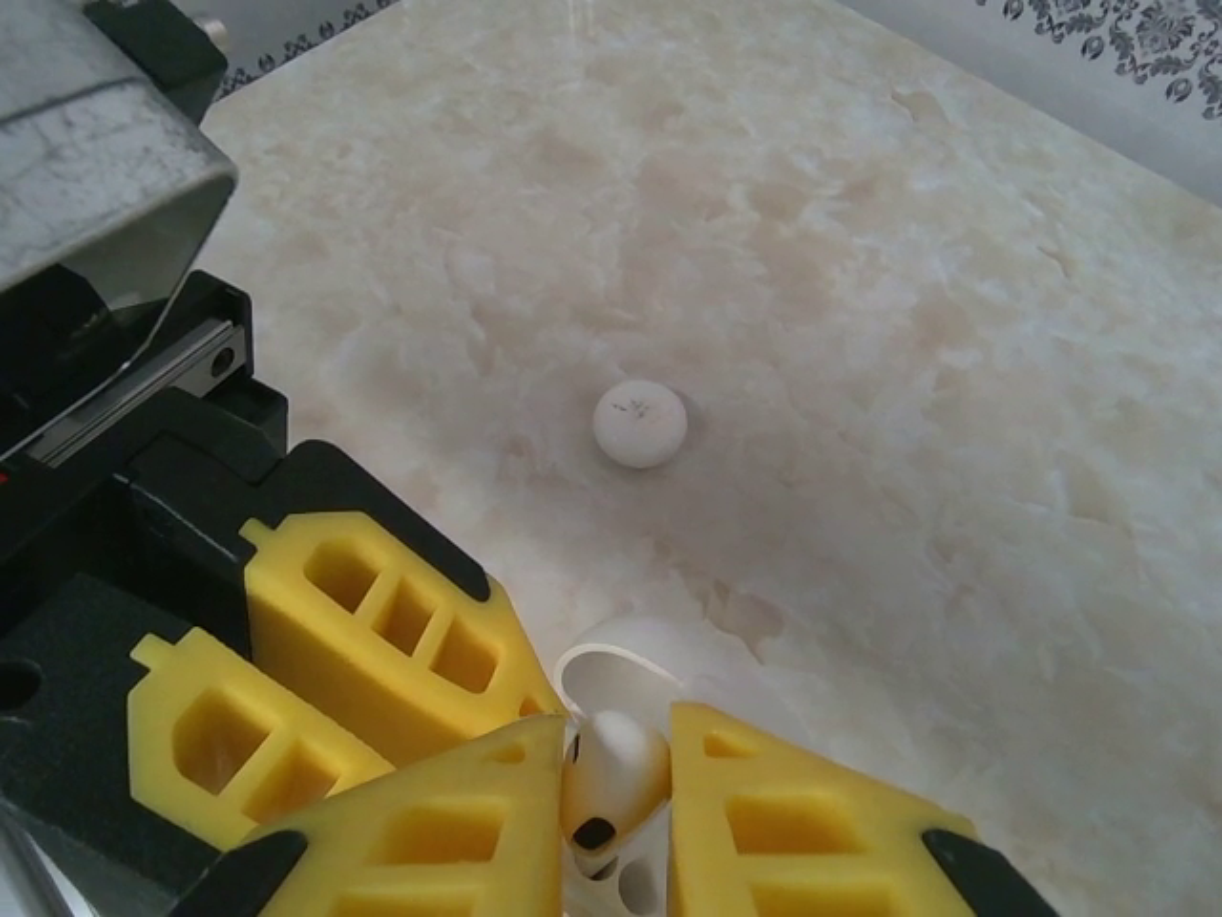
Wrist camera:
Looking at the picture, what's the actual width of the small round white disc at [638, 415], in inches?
I'd put it at 1.9in.
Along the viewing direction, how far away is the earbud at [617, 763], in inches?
Its depth is about 3.3in.
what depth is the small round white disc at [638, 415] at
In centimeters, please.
About 39.4cm.
